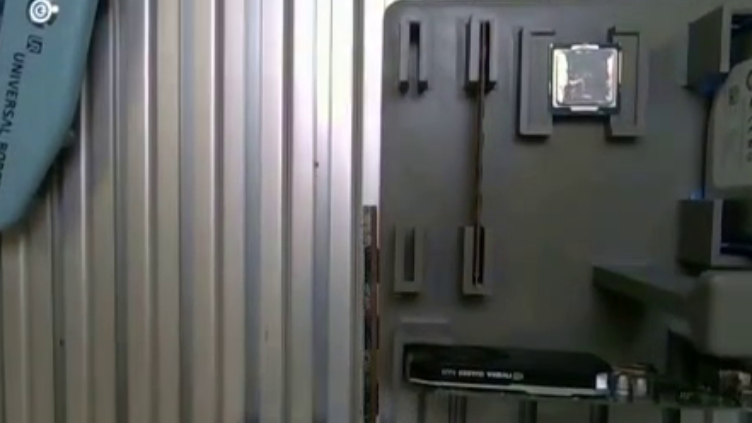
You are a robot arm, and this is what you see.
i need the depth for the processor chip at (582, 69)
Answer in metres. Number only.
0.35

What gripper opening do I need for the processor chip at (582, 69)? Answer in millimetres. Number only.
34

